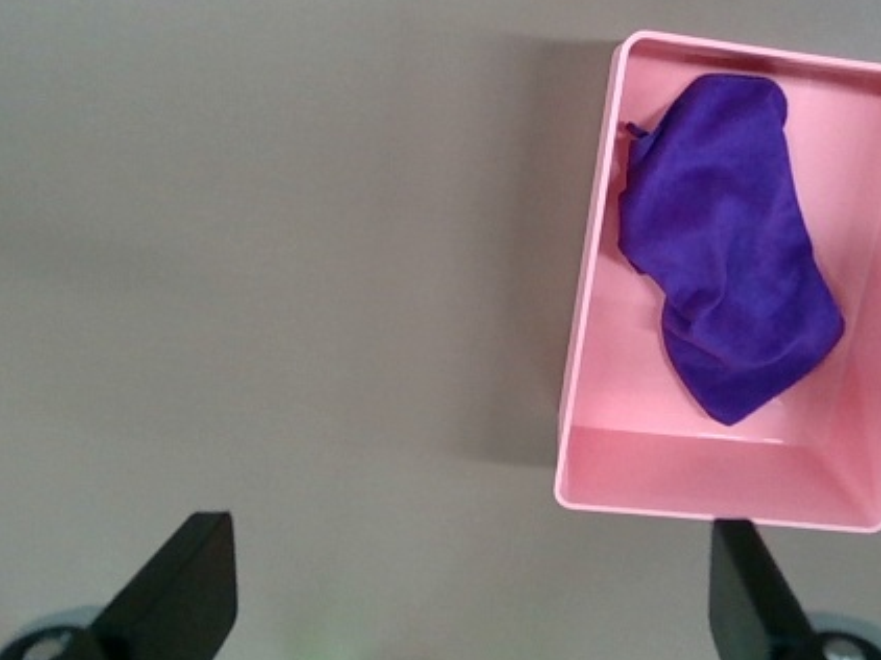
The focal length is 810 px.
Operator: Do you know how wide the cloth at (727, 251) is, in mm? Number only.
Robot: 130
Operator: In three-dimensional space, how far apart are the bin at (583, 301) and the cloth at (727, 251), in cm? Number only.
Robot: 12.2
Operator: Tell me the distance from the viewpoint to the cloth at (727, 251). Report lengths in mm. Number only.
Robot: 583
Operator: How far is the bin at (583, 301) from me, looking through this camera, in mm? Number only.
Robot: 535
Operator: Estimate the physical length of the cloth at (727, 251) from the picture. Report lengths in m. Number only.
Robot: 0.249
